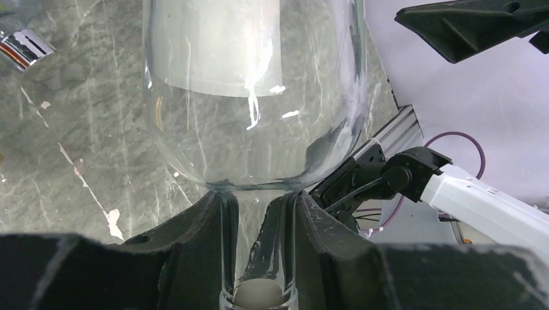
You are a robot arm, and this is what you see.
<question>What's the difference between how far point (388, 170) is and how far point (234, 146) is from the camera? Reply in plain English.</question>
<answer>I'd say 12.7 inches.</answer>
<question>Distance, point (319, 154) to point (388, 170)? Reply in plain English.</question>
<answer>Approximately 14.0 inches.</answer>
<question>Do you think point (409, 79) or point (320, 157) is closer to the camera? Reply in plain English.</question>
<answer>The closer one is point (320, 157).</answer>
<question>Where along the depth axis is point (320, 62), counting from the camera? Reply in plain English.</question>
<answer>4.2 inches from the camera.</answer>
